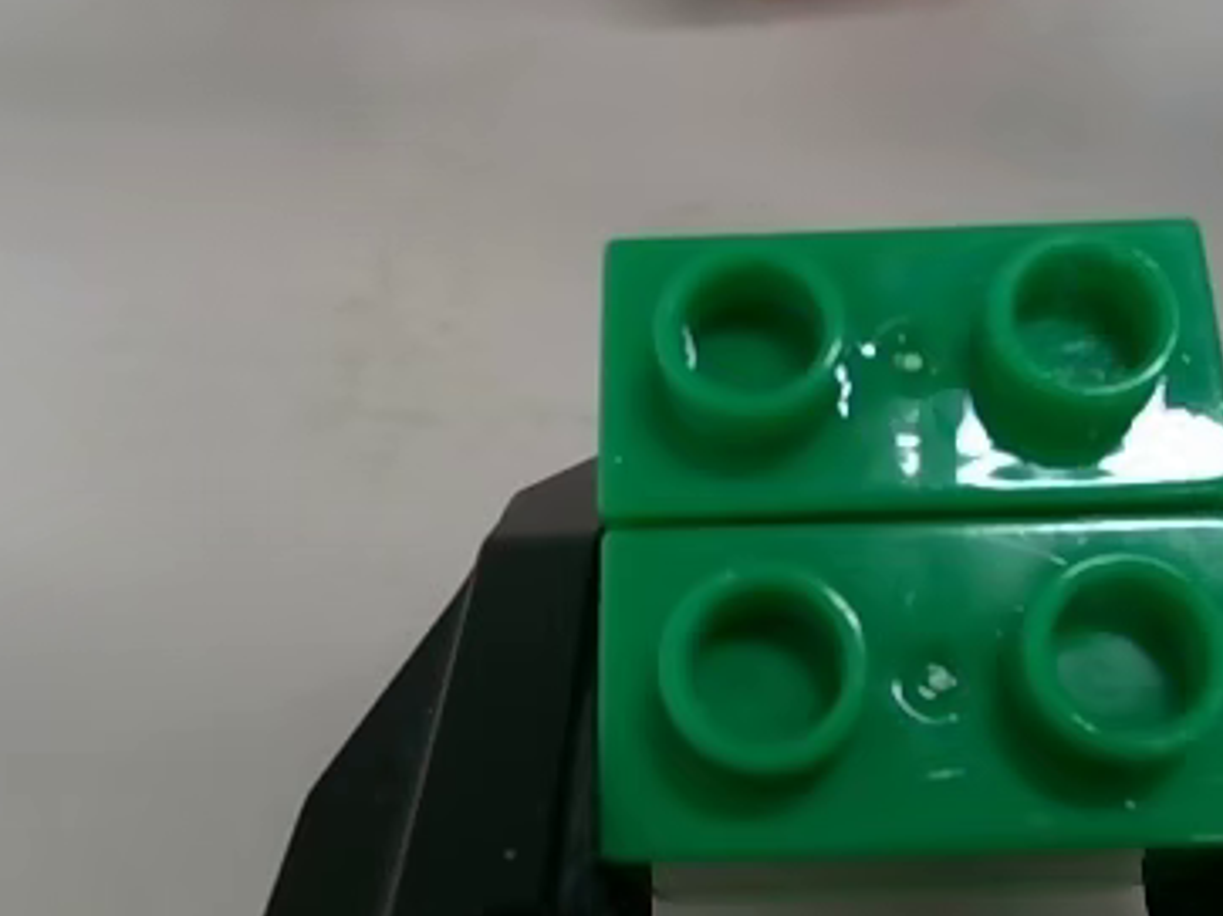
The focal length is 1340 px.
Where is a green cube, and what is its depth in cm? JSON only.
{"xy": [876, 373], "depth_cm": 7.5}
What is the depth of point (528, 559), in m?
0.080
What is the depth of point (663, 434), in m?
0.074
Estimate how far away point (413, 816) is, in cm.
6.4
